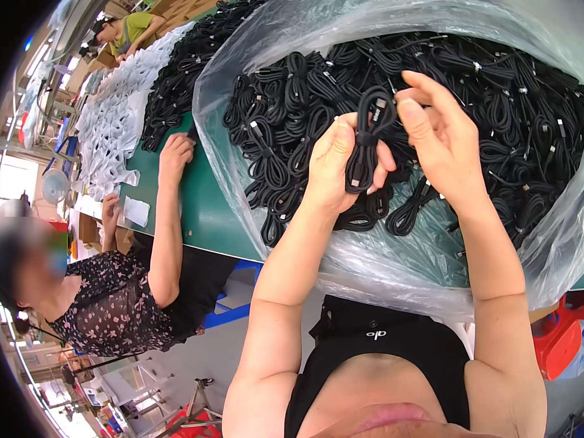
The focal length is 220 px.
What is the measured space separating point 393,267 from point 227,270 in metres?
0.487

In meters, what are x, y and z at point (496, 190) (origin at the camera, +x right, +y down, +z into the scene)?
(0.287, -0.044, 0.216)

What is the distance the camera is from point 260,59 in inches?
13.77

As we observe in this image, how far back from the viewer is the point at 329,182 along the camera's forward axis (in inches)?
8.64

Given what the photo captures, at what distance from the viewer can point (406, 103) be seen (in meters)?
0.134

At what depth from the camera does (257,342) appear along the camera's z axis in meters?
0.275

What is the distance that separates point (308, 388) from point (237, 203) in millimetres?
292

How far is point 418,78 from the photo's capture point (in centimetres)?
14.5

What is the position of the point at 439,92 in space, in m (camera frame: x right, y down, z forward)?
(0.116, -0.107, 0.132)

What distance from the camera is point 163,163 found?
435 millimetres

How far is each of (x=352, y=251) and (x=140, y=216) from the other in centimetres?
58.3

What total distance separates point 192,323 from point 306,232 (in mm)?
565

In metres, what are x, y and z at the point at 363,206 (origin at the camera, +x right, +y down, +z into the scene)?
(0.107, -0.020, 0.327)

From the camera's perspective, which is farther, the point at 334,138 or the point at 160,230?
the point at 160,230

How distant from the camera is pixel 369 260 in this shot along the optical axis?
1.039 ft

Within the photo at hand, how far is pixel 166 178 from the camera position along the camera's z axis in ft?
1.427

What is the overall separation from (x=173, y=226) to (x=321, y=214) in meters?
0.354

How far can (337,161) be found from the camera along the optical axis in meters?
0.211

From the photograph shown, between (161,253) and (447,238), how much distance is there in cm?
54.0
